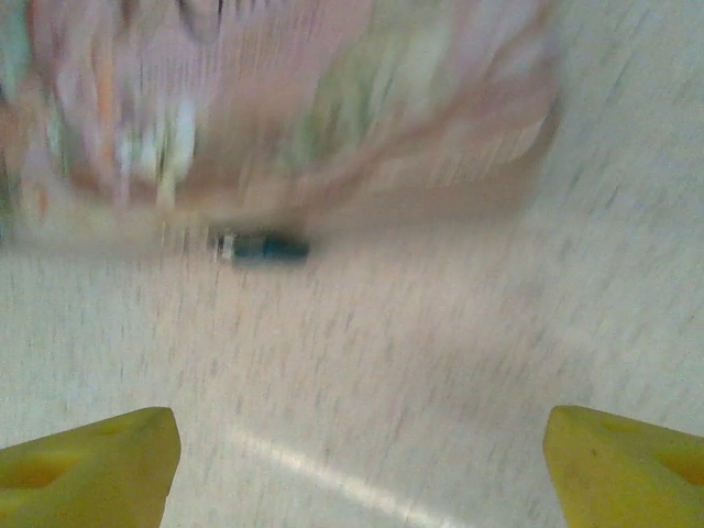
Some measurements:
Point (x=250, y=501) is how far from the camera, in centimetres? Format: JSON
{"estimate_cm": 21.8}
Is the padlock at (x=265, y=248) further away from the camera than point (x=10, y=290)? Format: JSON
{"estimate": false}
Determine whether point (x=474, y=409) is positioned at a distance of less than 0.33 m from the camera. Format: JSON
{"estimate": true}
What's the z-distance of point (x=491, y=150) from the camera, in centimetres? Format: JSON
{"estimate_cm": 10.8}
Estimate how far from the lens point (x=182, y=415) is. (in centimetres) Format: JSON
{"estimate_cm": 23.7}
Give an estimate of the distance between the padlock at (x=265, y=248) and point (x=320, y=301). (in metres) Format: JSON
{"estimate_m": 0.041}
